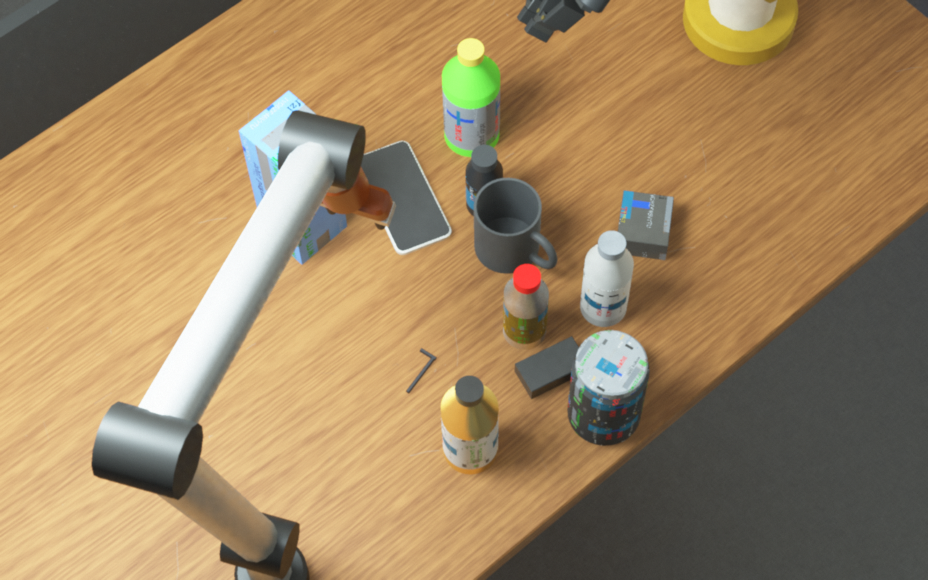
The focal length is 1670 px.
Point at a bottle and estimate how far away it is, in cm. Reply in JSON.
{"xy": [525, 308], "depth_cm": 182.0}
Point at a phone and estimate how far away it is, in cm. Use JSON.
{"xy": [409, 196], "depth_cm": 199.2}
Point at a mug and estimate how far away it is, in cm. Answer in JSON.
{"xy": [508, 217], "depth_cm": 198.1}
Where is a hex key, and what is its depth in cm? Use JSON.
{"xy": [423, 370], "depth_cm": 188.9}
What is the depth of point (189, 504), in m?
1.335
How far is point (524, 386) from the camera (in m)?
1.877
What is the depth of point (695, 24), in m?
2.073
